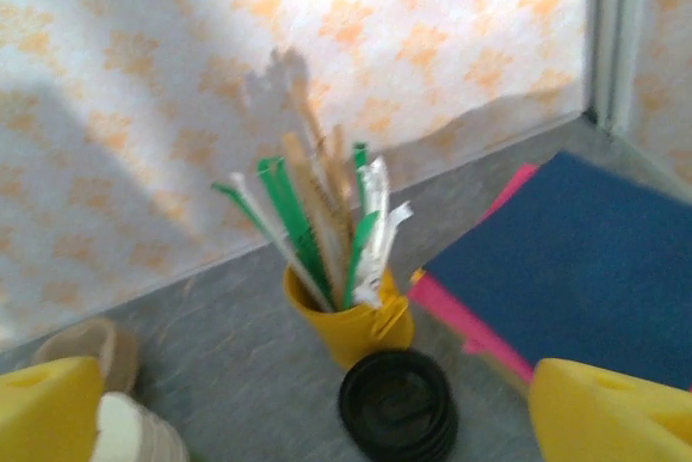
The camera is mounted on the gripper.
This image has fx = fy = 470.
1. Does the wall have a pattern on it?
Yes, the pale wall is covered in an orange floral-looking pattern.
2. right shift needed to reach the yellow cup near (x=348, y=330)?
Yes.
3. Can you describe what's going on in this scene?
A gripper with yellow fingers is over a grey surface beside a patterned wall. A small yellow container full of straws and sticks stands in the middle, with a black stack of what look like lids in front of it. To the right is a pile of flat dark blue and pink items, and on the left are some tan and whitish round items.
4. Along the gripper's forward direction, how far do the fingertips have left to the yellow cup near (x=348, y=330)? Use meters.
About 0.240m.
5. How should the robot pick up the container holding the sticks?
Grip gently and keep it upright.
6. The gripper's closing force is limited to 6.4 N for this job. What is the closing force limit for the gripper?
6.4 N
